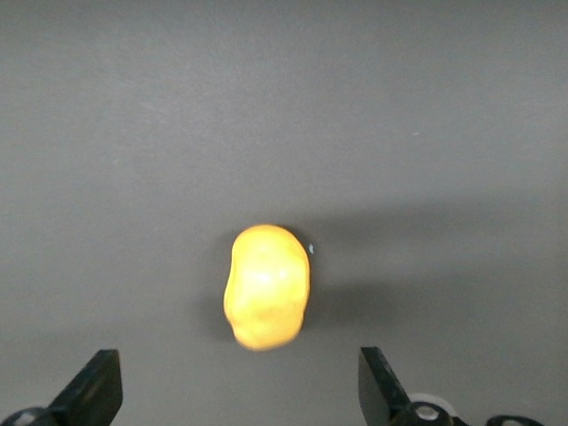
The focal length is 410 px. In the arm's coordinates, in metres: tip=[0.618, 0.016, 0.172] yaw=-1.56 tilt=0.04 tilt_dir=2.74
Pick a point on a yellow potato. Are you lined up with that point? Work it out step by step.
Yellow potato: at (267, 292)
Where the gripper would land: (254, 289)
Offset right in the picture ≈ 0.009 m
Offset up in the picture ≈ -0.003 m
Picture right, in the arm's axes = (cos(yaw), sin(yaw)) = (cos(-1.56), sin(-1.56)) = (0.011, -1.000)
Picture up, in the arm's axes = (-sin(yaw), cos(yaw)) = (1.000, 0.011)
Move = offset right * picture right + offset up * picture up = 0.009 * (0.011, -1.000) + (-0.003) * (1.000, 0.011) = (-0.003, -0.009) m
New position = tip + move = (0.618, 0.016) + (-0.003, -0.009) = (0.615, 0.007) m
Distance to move = sqrt((-0.003)^2 + (-0.009)^2) = 0.009 m
Lined up (within 0.02 m)? 0.009 < 0.02, so yes
